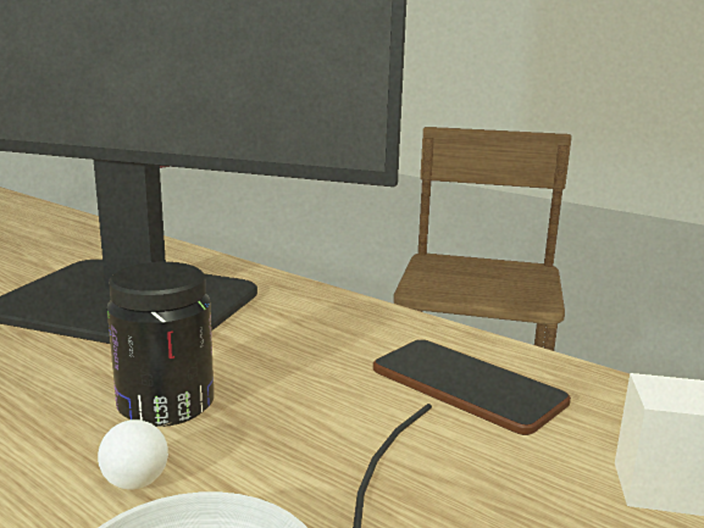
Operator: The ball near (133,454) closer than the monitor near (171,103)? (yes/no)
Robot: yes
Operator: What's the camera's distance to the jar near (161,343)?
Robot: 46.0 cm
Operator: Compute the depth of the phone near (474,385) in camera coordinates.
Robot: 53.7 cm
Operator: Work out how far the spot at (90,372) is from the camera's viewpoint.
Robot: 55.7 cm
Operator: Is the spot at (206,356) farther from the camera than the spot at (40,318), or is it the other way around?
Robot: the spot at (40,318)
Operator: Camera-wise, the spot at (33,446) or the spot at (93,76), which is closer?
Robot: the spot at (33,446)
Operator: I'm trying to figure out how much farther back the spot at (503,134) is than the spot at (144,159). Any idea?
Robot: 143.7 cm
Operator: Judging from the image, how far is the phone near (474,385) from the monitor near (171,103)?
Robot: 34.3 cm
